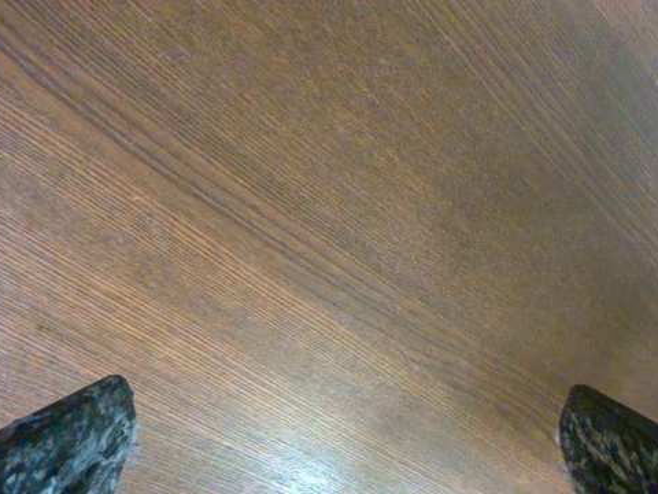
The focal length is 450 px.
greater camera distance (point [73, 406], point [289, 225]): point [289, 225]
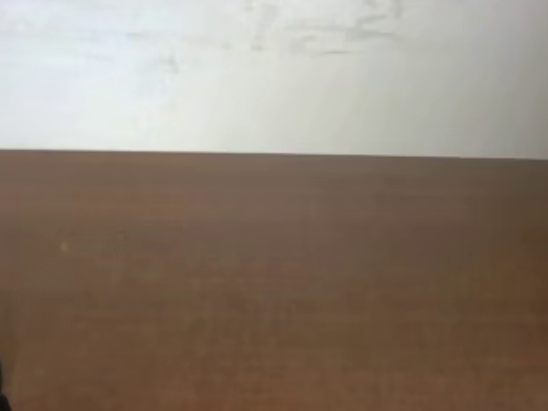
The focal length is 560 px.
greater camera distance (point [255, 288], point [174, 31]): point [174, 31]
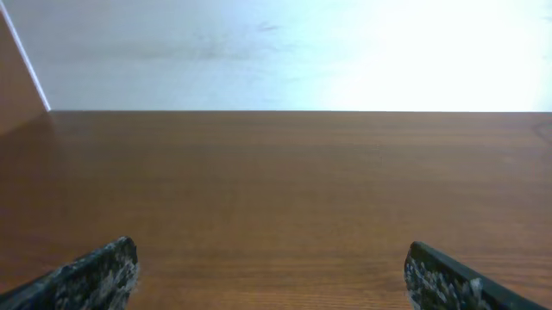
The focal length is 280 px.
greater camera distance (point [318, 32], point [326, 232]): point [318, 32]
